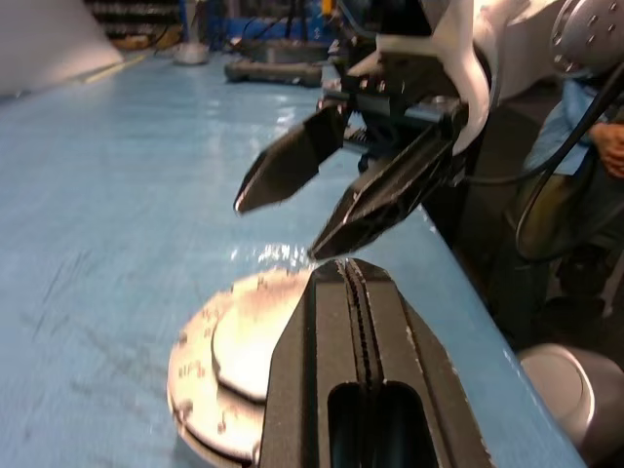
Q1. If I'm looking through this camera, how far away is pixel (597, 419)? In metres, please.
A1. About 0.273 m.

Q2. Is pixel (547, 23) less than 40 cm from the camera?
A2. Yes.

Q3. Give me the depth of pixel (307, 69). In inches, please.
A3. About 27.4 in.

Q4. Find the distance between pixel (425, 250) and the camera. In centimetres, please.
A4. About 26.4 cm.

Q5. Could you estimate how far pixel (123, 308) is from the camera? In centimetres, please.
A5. About 21.3 cm.

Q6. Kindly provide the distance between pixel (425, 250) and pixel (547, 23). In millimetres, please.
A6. About 147 mm.

